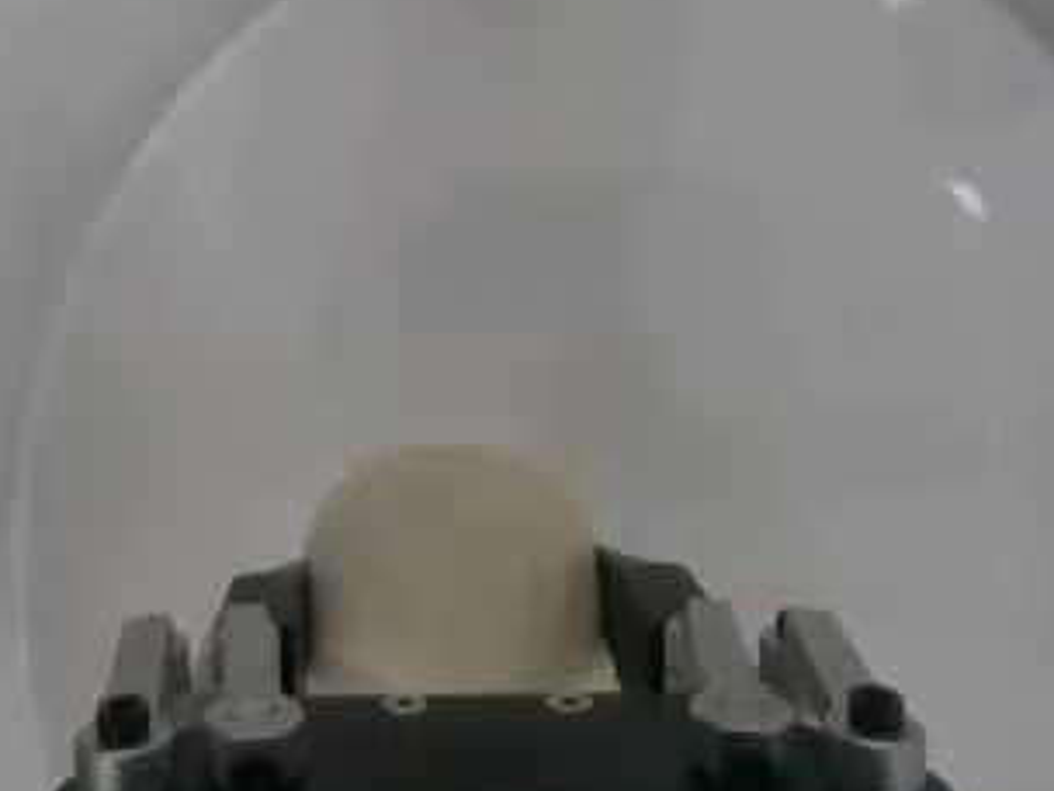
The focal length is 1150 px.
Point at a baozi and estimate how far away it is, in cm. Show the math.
Location: (452, 529)
Edges: (311, 573), (595, 567)
Size in pixels = sqrt((595 - 311)^2 + (573 - 567)^2) = 284 px
Real size ≈ 5.6 cm
Depth = focal length * real size / size in pixels = 1150 * 5.6 / 284 = 22.7 cm
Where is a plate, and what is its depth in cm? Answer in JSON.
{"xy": [677, 189], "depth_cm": 30.5}
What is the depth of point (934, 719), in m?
0.318
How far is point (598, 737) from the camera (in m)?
0.157
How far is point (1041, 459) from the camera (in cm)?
31.9
